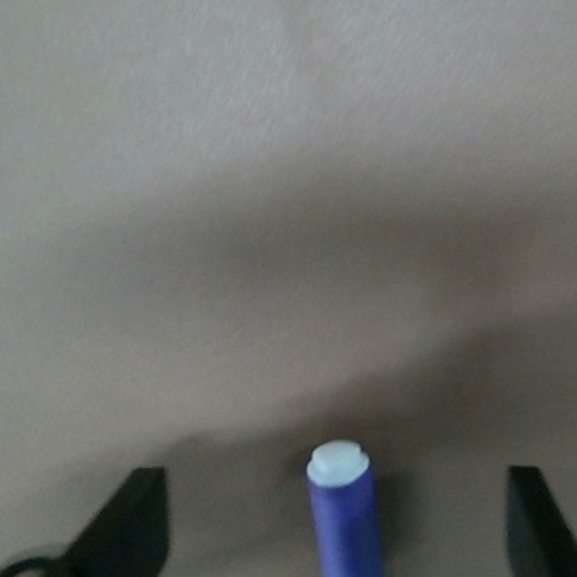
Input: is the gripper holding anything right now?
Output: no, it looks open and isn't holding anything.
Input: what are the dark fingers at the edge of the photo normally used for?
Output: they're used for grabbing and picking things up.
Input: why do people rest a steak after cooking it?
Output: resting it helps the meat hold on to its juices when you cut it.
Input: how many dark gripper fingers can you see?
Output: two of them
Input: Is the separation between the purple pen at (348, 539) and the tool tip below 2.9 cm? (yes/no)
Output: Yes
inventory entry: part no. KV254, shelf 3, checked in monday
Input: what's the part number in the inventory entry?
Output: KV254
